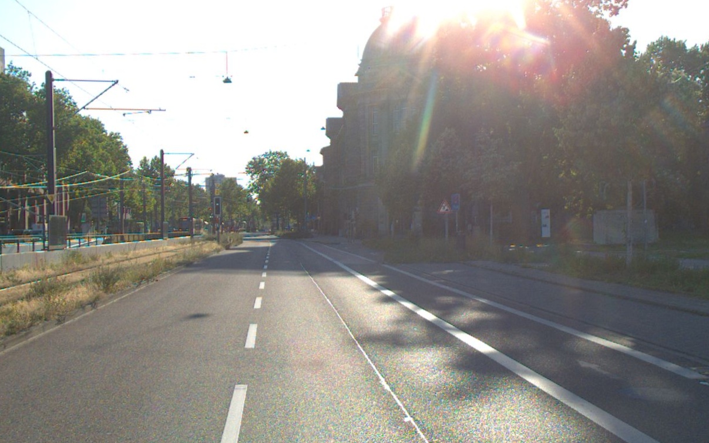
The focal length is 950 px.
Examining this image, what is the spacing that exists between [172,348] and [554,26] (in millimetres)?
54314

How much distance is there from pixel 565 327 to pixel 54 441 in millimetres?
9538

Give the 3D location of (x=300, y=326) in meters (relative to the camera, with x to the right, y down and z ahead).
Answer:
(-0.82, 1.54, 14.48)

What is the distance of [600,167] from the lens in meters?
25.5

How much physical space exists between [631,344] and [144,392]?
6.89 m

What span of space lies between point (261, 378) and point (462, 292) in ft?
44.0

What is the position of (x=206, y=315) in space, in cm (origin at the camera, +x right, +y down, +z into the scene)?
(-258, 156, 1661)

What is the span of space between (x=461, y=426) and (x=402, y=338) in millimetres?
5740

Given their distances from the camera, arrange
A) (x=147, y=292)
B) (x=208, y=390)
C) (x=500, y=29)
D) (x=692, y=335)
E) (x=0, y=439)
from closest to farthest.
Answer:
(x=0, y=439)
(x=208, y=390)
(x=692, y=335)
(x=147, y=292)
(x=500, y=29)

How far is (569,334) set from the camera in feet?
45.5

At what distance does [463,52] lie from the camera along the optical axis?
59.0m

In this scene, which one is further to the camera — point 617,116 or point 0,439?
point 617,116

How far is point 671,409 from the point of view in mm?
8314

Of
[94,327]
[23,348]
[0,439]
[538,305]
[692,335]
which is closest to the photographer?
[0,439]

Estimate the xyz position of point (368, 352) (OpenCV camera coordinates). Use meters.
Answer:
(0.17, 1.55, 11.78)

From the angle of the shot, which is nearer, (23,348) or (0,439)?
(0,439)

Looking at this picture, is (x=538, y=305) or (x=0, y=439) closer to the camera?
(x=0, y=439)

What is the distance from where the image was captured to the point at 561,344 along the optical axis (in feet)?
41.7

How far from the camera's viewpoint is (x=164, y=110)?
122ft

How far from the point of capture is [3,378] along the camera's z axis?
9784mm

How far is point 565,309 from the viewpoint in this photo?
17.7 metres

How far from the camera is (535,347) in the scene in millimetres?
12323

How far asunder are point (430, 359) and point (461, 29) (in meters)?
59.6
